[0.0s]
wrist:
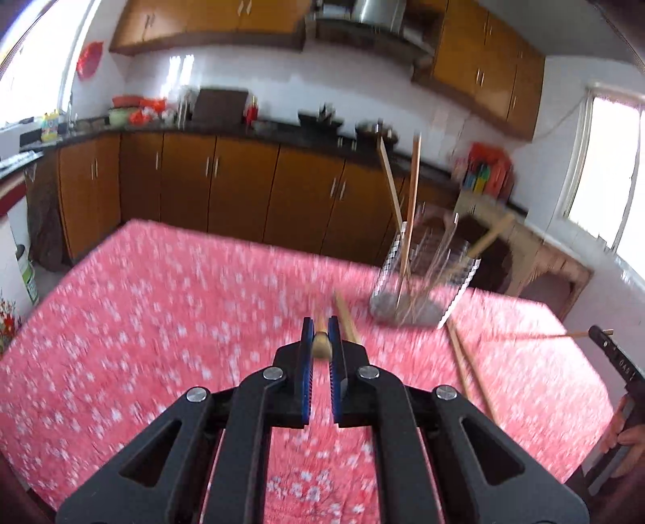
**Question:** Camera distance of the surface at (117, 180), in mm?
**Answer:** 1214 millimeters

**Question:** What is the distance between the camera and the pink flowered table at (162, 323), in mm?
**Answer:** 246 millimeters

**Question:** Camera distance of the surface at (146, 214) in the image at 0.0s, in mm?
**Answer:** 1395 millimeters

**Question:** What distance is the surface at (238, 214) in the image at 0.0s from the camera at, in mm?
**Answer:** 1455 millimeters

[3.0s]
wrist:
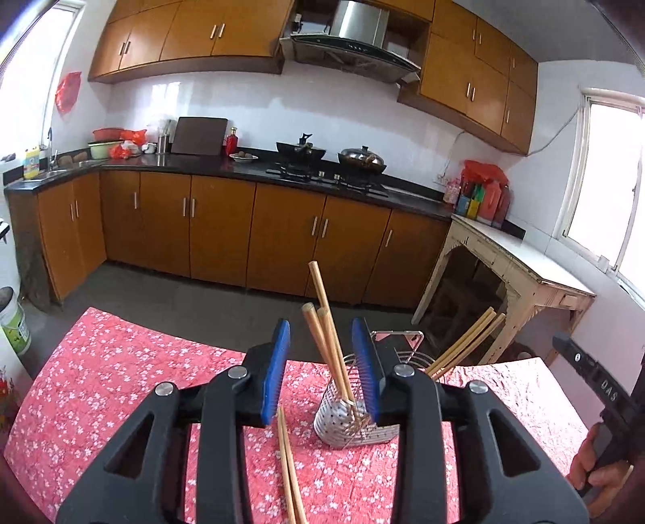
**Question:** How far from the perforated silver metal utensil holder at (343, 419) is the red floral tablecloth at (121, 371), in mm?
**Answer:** 347 millimeters

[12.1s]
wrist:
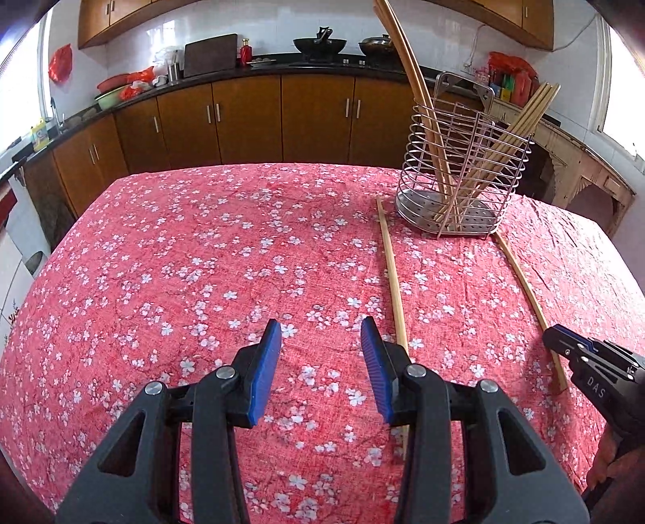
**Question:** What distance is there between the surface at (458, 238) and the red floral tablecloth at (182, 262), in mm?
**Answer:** 285 millimeters

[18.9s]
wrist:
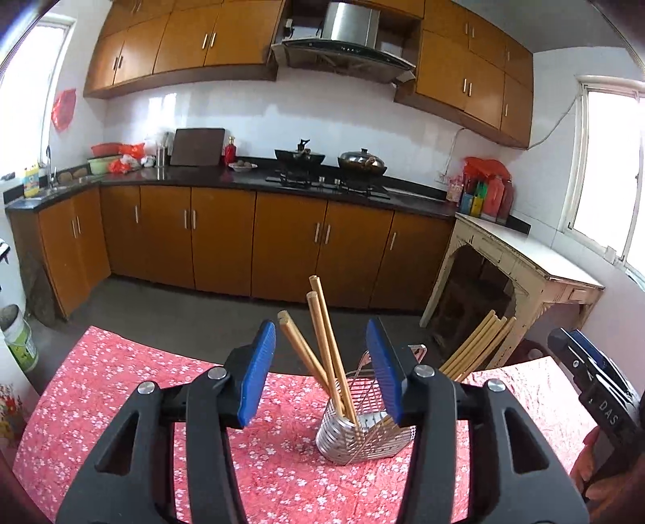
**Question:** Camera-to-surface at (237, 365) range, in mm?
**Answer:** 84 millimeters

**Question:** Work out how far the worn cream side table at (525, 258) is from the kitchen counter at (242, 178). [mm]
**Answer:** 1469 millimeters

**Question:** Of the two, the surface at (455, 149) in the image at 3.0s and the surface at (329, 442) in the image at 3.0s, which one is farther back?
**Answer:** the surface at (455, 149) in the image at 3.0s

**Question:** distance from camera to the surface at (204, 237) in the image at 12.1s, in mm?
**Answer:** 229 millimeters

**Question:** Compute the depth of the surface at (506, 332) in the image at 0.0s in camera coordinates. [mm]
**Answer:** 407 millimeters

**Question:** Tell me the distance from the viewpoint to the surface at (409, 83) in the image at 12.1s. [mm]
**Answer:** 999 millimeters

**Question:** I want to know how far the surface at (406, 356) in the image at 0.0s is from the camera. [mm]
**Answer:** 305 millimeters

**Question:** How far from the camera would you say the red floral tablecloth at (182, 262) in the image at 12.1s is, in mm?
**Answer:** 204 millimeters

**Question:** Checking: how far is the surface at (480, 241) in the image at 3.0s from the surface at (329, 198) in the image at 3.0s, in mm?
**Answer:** 825 millimeters

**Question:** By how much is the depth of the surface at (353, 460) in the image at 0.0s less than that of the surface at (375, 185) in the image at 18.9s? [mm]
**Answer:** 1576 millimeters

